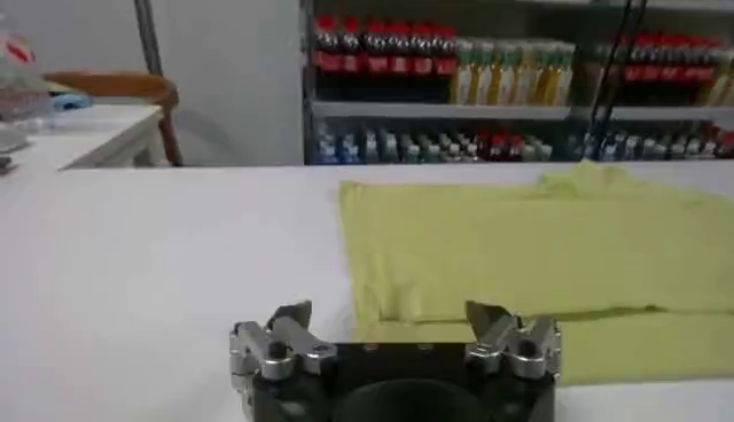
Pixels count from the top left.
Q1. How far is the surface at x=676, y=192 away from the surface at x=293, y=114? [cm] Answer in JSON.
A1. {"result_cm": 151}

Q2. Assess if the surface at x=293, y=114 is at a larger distance from the camera than the surface at x=0, y=143. Answer in JSON.
A2. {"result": true}

Q3. Give me the direct distance from the surface at x=470, y=288 to the surface at x=658, y=170. [cm] Answer in JSON.
A3. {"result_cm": 47}

Q4. What distance is the surface at x=24, y=24 from the camera at? [cm] Answer in JSON.
A4. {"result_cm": 148}

Q5. What's the distance to the surface at x=676, y=192 from the camera position? [cm] Answer in JSON.
A5. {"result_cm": 50}

Q6. Of the two, the surface at x=658, y=170 and the surface at x=470, y=288, which one is farther back? Answer in JSON.
A6. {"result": "surface at x=658, y=170"}

Q7. For the log: distance between the surface at x=24, y=24 and the surface at x=0, y=143? [cm] Answer in JSON.
A7. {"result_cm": 141}

